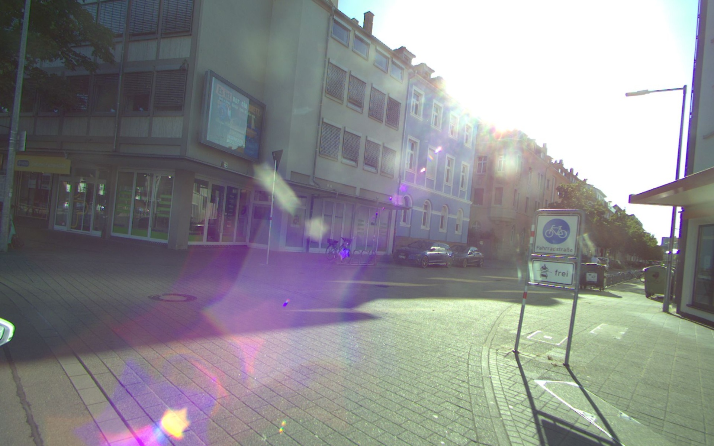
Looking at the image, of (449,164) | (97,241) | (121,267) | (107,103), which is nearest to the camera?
(121,267)

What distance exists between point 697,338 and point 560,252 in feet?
17.9

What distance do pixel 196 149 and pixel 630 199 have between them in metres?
15.6

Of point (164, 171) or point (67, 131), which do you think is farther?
point (67, 131)

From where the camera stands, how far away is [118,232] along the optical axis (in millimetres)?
15341

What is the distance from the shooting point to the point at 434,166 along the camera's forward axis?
28427 millimetres

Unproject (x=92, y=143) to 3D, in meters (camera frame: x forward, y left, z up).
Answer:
(15.99, 11.61, 3.77)

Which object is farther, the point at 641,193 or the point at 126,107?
the point at 126,107

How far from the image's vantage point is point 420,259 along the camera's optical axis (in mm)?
20159

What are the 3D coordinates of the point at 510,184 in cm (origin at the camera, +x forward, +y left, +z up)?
(3942, -1627, 506)

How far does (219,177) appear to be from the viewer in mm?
15819

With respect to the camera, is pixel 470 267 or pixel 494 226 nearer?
pixel 470 267

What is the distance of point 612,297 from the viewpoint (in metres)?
15.6

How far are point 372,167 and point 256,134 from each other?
34.6 feet

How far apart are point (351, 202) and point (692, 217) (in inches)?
588

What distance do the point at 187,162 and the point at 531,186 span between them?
141ft

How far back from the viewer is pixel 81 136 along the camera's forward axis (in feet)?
53.0

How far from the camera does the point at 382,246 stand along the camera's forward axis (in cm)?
2409

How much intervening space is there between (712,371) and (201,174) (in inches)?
625

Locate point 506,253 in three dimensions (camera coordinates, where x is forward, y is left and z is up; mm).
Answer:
(40875, -16485, -2168)

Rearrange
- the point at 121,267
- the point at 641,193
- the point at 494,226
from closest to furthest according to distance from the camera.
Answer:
1. the point at 121,267
2. the point at 641,193
3. the point at 494,226

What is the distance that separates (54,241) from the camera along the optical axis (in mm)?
13077

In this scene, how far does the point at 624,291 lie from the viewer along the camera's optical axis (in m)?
18.8
